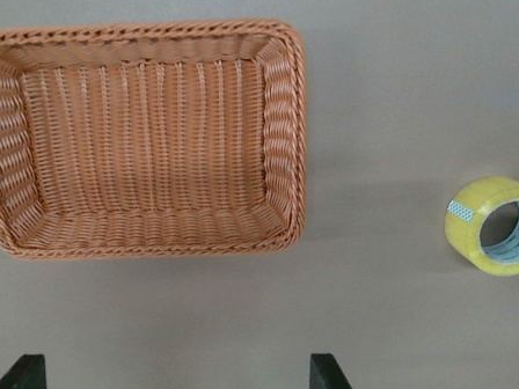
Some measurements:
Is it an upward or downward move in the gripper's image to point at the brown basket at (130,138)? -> Up
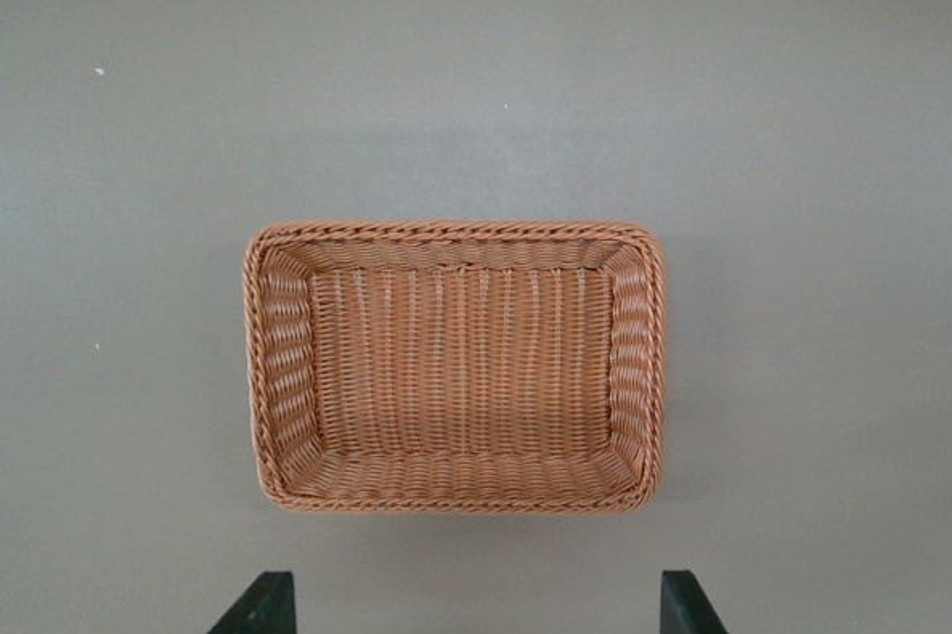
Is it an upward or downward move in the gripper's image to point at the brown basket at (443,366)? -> Up
